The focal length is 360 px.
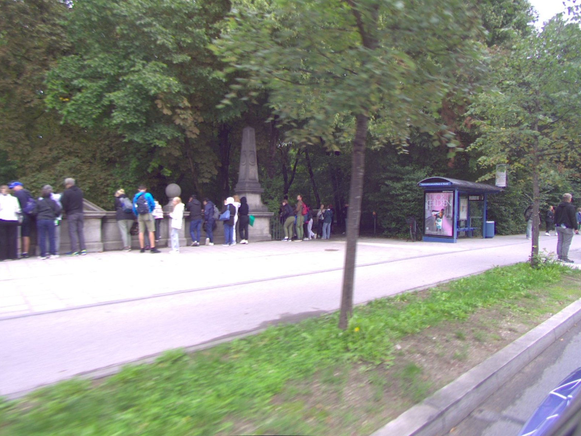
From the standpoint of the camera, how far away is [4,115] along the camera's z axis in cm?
1458

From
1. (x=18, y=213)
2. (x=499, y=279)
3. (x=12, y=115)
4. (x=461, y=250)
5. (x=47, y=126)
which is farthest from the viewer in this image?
(x=47, y=126)

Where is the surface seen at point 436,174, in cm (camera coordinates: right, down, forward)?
(688, -199, 1736)

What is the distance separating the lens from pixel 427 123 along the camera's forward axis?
3203 mm

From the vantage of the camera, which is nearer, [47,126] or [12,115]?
[12,115]

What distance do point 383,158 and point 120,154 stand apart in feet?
41.0

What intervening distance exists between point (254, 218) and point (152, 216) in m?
4.09

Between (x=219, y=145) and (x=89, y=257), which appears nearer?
(x=89, y=257)

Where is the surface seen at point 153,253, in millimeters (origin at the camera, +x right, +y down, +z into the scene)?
(-3651, 897, 9460)

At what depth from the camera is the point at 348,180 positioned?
75.3 ft

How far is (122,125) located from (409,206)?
1260 cm

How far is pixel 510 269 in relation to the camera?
8106mm

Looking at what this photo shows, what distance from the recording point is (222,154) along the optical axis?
1694 centimetres

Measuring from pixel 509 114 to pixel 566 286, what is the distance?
3445 mm

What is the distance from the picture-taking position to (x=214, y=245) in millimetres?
11359

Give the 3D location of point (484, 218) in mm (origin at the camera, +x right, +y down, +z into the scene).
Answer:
(11357, 37, 21760)

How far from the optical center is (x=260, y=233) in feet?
43.3

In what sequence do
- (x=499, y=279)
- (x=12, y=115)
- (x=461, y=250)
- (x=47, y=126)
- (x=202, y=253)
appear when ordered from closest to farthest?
(x=499, y=279) → (x=202, y=253) → (x=461, y=250) → (x=12, y=115) → (x=47, y=126)

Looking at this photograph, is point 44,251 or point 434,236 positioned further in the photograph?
point 434,236

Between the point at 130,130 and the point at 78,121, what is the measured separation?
8.04 ft

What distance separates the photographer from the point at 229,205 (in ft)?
38.3

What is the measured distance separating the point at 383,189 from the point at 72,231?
13197 mm

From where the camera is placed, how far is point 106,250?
9574 mm
